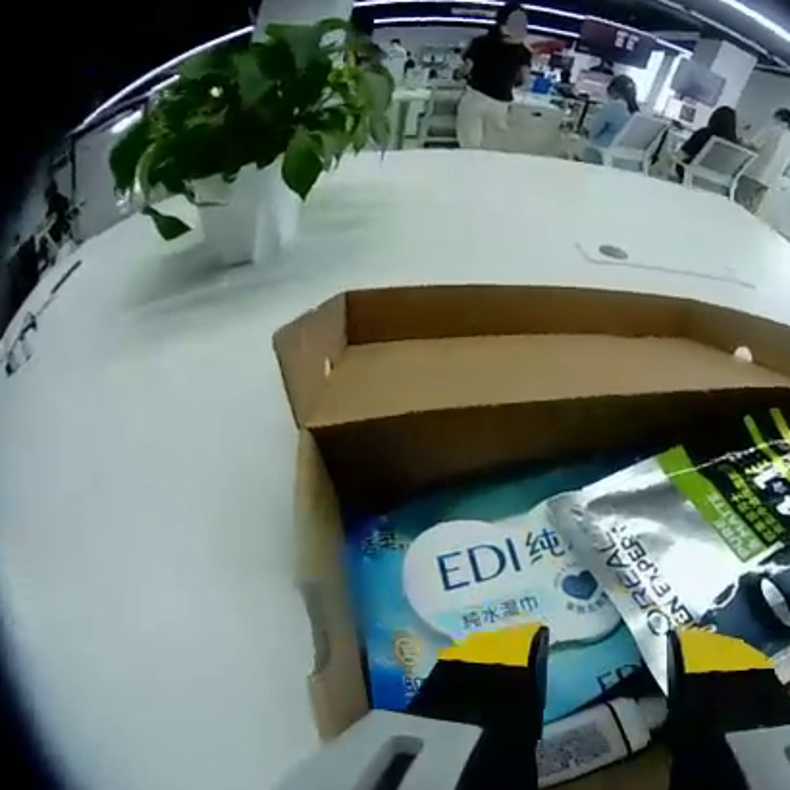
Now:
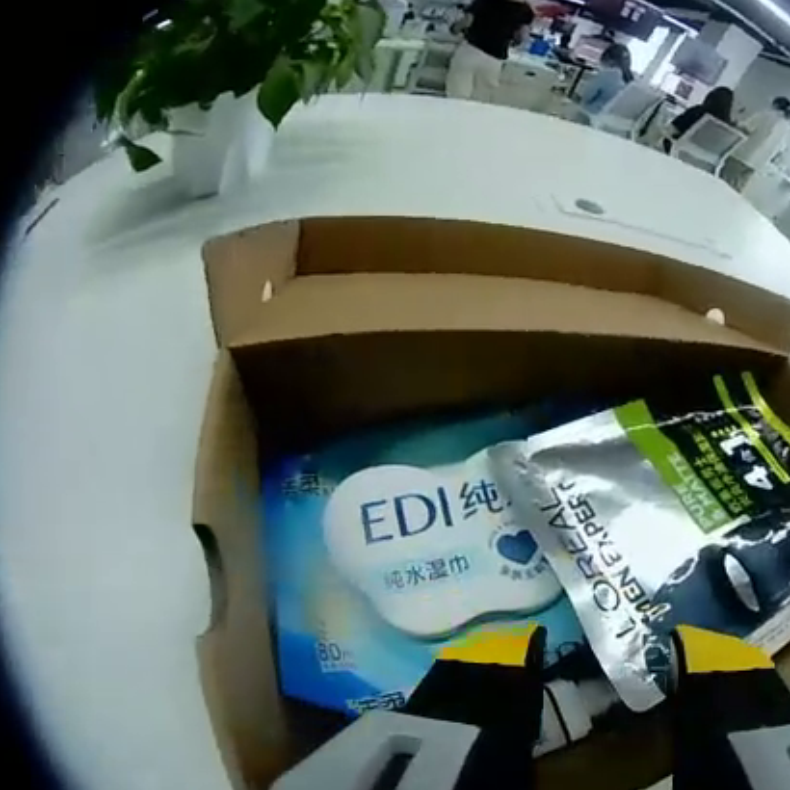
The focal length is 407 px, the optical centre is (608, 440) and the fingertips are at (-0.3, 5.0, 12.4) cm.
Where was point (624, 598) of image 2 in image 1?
[675, 623]
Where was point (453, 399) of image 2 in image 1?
[512, 458]
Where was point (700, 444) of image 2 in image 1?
[735, 481]
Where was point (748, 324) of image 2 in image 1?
[773, 360]
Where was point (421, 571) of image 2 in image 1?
[496, 610]
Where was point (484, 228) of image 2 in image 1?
[517, 290]
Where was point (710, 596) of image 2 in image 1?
[749, 617]
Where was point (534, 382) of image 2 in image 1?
[583, 437]
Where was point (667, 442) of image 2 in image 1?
[705, 482]
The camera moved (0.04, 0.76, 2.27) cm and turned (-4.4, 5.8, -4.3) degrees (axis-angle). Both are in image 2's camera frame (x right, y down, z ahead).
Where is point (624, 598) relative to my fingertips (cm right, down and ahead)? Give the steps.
Same point in image 1: (675, 623)
Lens distortion: too large to triangulate
Estimated depth ≈ 13.8 cm
Right of the camera ≈ 0.6 cm
Down from the camera ≈ 5.6 cm
Offset = (right, down, depth) - fingertips = (0.6, 5.6, 13.8) - (-0.3, 5.0, 12.4) = (0.9, 0.6, 1.4) cm
Between the fingers? maybe
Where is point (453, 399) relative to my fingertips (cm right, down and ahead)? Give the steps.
Same point in image 1: (512, 458)
Lens distortion: too large to triangulate
Estimated depth ≈ 16.2 cm
Right of the camera ≈ -6.5 cm
Down from the camera ≈ -1.7 cm
Offset = (right, down, depth) - fingertips = (-6.5, -1.7, 16.2) - (-0.3, 5.0, 12.4) = (-6.2, -6.7, 3.8) cm
Between the fingers? no
